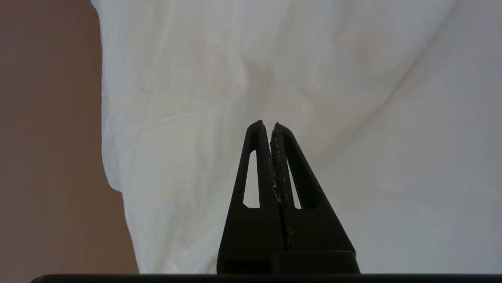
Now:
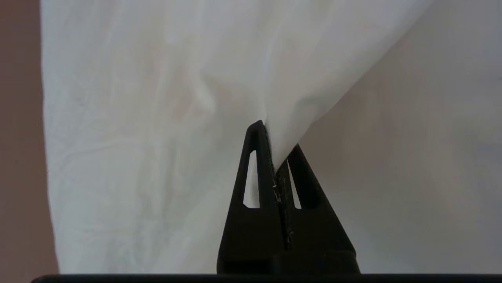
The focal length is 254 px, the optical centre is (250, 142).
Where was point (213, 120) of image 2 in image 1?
[254, 94]
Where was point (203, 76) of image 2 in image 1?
[244, 63]
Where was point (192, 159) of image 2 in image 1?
[238, 125]
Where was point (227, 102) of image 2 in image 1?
[264, 81]
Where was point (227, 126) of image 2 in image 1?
[264, 98]
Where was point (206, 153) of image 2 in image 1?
[249, 119]
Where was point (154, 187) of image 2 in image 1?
[209, 149]
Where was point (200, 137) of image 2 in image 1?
[244, 107]
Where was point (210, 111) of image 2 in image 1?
[251, 88]
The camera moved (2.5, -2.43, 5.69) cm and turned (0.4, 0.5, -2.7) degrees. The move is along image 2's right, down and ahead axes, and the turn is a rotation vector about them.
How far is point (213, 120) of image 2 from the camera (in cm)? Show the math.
In image 1: (254, 94)
Lens distortion: small
With the camera's turn undone = (254, 94) rotated by (-0.4, -0.5, 2.7) degrees = (254, 96)
Parallax in x = 254 - 213 = 41 px
Pixels from centre = 254 - 250 = 4 px
Depth = (focal length · move right - pixels from centre · move ahead) / parallax = (254 · 2.5 - 4 · 5.69) / 41 = (635 - 22.76) / 41 = 612.24 / 41 = 14.9 cm
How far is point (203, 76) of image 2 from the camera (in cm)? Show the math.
In image 1: (244, 63)
Lens distortion: small
With the camera's turn undone = (244, 63) rotated by (-0.4, -0.5, 2.7) degrees = (245, 65)
Parallax in x = 245 - 203 = 42 px
Pixels from centre = 245 - 250 = -5 px
Depth = (focal length · move right - pixels from centre · move ahead) / parallax = (254 · 2.5 - (-5) · 5.69) / 42 = (635 - (-28.45)) / 42 = 663.45 / 42 = 15.8 cm
